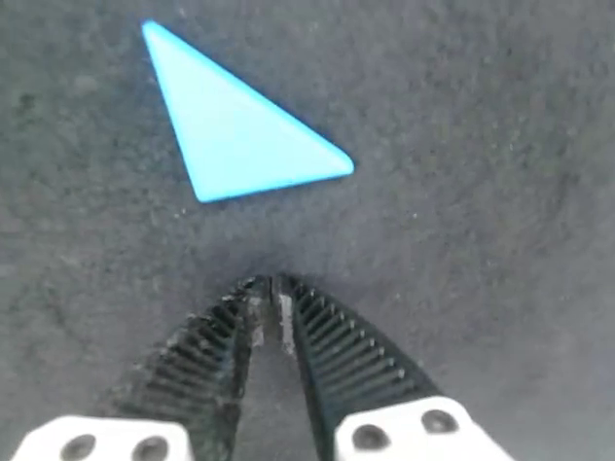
- Euclidean distance the blue triangle near (235, 127) to pixel (182, 287): 52mm
- distance between pixel (591, 157) and pixel (82, 147): 143mm
- depth order the blue triangle near (235, 127) vs pixel (68, 441) - farther: The blue triangle near (235, 127)
